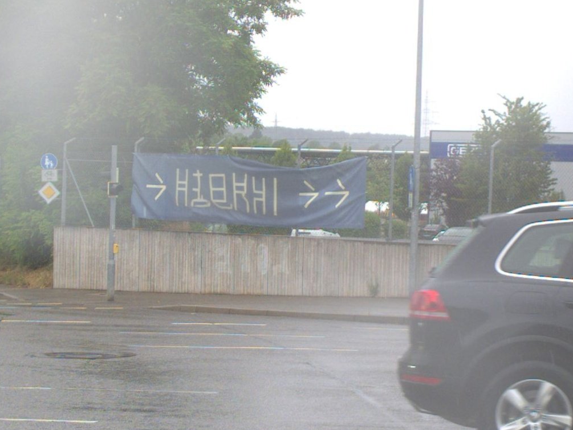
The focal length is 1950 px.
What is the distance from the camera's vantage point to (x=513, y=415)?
12.2m

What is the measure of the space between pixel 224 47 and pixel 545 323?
36179mm

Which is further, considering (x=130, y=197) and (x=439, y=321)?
(x=130, y=197)

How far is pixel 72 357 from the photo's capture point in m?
23.1

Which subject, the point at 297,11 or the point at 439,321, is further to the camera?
the point at 297,11

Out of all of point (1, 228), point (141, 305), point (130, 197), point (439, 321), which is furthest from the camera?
point (1, 228)

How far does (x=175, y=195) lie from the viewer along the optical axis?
44826 mm

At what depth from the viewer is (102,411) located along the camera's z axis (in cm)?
1617

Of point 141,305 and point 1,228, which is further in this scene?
point 1,228

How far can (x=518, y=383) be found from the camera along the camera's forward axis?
1214cm

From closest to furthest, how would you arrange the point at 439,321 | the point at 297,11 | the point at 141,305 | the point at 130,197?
1. the point at 439,321
2. the point at 141,305
3. the point at 130,197
4. the point at 297,11

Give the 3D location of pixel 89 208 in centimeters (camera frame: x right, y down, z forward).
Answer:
(-496, -17, 4920)

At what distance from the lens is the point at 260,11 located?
51041 mm

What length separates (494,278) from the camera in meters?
12.5

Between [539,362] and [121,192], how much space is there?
37.2m

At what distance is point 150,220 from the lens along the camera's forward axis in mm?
49129

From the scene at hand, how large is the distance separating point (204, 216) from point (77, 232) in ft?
13.5

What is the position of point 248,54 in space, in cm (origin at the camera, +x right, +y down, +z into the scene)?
(-100, -417, 5121)

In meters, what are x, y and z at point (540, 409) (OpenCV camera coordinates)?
(1.57, 1.20, 12.13)

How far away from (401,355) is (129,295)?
2924 cm

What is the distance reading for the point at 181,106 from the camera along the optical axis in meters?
48.0

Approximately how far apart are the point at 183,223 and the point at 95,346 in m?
23.7

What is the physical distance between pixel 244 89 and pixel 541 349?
124 ft
